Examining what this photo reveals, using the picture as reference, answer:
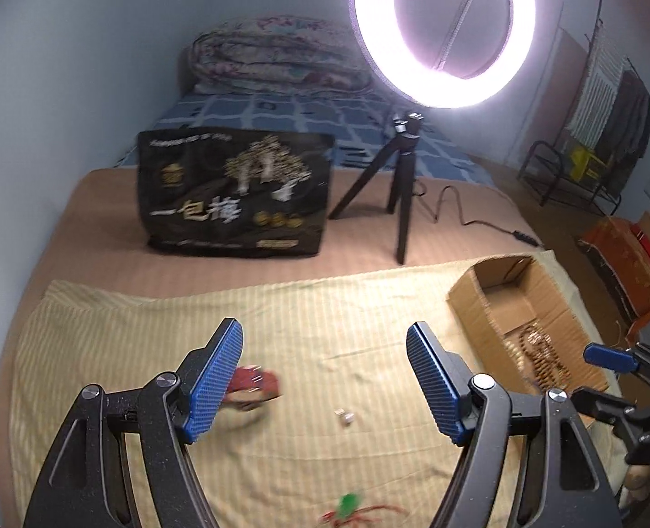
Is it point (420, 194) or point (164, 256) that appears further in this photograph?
point (420, 194)

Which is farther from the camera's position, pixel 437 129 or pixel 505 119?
pixel 505 119

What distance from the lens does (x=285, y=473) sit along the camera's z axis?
190 millimetres

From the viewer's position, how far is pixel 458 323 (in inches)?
12.80

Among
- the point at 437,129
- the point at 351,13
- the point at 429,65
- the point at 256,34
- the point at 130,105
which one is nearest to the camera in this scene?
the point at 351,13

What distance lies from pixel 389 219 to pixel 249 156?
256 millimetres

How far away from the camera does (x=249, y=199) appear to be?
31.5 centimetres

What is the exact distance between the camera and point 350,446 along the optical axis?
214 mm

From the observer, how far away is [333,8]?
0.935m

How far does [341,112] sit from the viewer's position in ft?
2.809

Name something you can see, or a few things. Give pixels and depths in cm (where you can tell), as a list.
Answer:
- red watch (254, 386): 19.5 cm
- green charm (350, 511)

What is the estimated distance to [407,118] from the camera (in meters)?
0.290

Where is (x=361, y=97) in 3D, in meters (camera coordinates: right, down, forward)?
(0.160, -0.701, 1.040)

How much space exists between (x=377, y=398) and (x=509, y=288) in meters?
0.286

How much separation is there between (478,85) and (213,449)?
0.480 m

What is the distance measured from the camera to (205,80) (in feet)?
2.597

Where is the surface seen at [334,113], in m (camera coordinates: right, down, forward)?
(0.031, -0.493, 0.829)

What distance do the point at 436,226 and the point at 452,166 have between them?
0.355 metres
